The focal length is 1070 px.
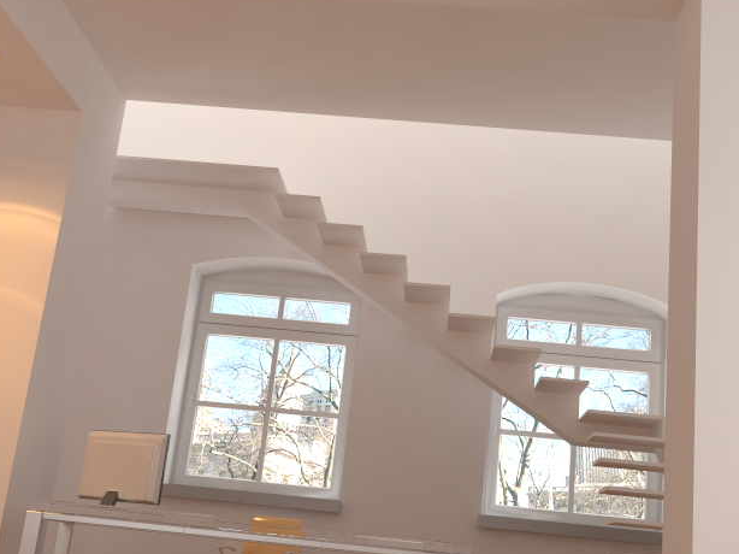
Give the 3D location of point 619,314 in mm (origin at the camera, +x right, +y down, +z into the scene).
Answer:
(1910, 289, 8133)

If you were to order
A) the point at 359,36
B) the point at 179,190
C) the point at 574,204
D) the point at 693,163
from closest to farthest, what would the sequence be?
the point at 693,163 → the point at 359,36 → the point at 179,190 → the point at 574,204

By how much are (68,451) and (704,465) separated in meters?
5.33

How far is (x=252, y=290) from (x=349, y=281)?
1320 mm

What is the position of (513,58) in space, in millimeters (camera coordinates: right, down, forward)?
(810, -1229, 5954)

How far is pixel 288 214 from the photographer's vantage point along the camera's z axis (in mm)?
7353

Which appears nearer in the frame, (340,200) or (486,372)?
(486,372)

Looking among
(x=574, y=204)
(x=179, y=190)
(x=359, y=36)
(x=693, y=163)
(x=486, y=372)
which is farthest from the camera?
(x=574, y=204)

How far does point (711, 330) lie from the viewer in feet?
12.3

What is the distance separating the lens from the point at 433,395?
770cm

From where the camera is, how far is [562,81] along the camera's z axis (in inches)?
243

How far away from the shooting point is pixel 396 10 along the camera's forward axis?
557 cm

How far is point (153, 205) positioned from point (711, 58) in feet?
15.1

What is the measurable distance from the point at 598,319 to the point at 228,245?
113 inches

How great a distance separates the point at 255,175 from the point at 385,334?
5.14ft

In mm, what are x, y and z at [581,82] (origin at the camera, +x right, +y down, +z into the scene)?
(1236, -1131, 6151)

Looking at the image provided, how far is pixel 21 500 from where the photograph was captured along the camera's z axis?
19.6 ft

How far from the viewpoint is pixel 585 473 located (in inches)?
376

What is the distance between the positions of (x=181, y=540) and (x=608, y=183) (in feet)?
13.3

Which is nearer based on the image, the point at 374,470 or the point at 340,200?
the point at 374,470

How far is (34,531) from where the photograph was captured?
532cm

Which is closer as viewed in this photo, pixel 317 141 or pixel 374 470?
pixel 374 470

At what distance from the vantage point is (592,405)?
31.8 ft
